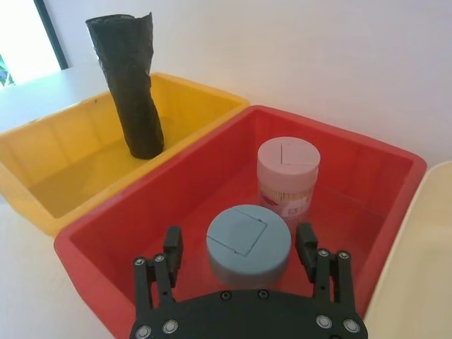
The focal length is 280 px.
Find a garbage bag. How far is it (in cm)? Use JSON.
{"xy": [121, 37], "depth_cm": 25.8}
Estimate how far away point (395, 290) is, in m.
0.212
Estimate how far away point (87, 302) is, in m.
0.150
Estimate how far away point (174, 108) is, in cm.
41.6
